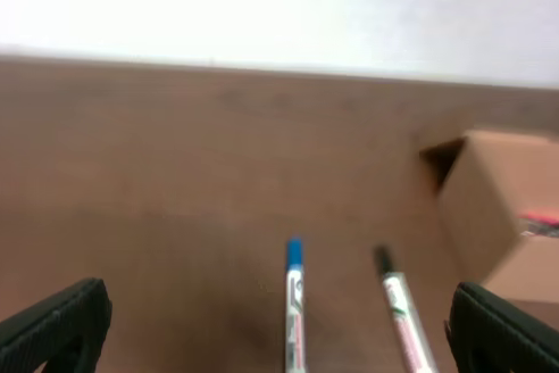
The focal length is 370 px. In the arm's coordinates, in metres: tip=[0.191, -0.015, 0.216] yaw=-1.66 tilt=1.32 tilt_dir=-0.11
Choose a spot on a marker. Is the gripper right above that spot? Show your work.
Marker: pixel (414, 342)
Where the gripper would land: below the picture
Offset right in the picture ≈ 0.147 m
Offset up in the picture ≈ 0.099 m
Picture right, in the arm's axes = (cos(yaw), sin(yaw)) = (cos(-1.66), sin(-1.66)) = (-0.089, -0.996)
Picture up, in the arm's axes = (-sin(yaw), cos(yaw)) = (0.996, -0.089)
Move = offset right × picture right + offset up × picture up = 0.147 × (-0.089, -0.996) + 0.099 × (0.996, -0.089) = (0.086, -0.155) m
Goal = tip + move = (0.191, -0.015) + (0.086, -0.155) = (0.277, -0.170) m
Distance to move = √(0.086² + (-0.155)²) = 0.177 m
Lined up (within 0.02 m)? 0.177 ≥ 0.02, so no
